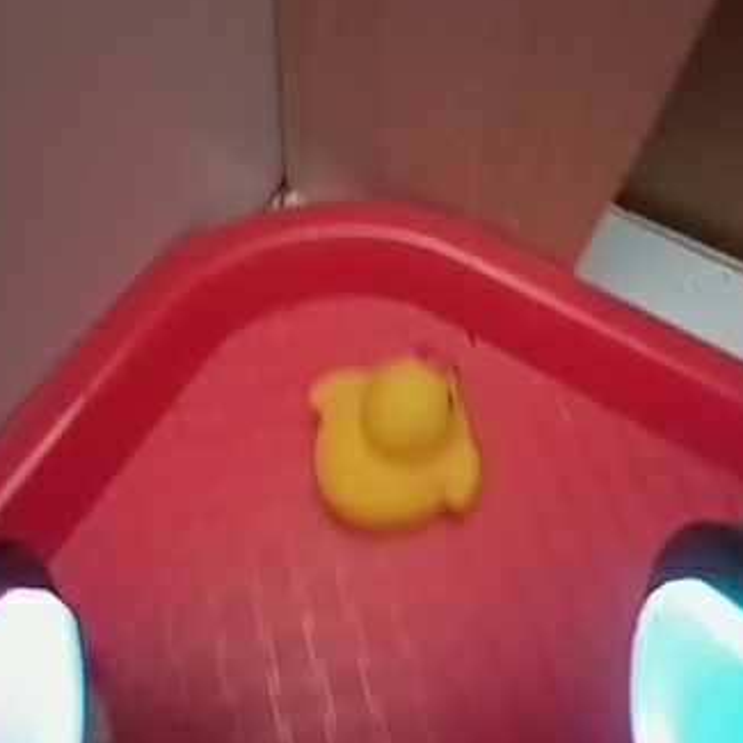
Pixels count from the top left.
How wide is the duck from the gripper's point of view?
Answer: about 3.1 cm
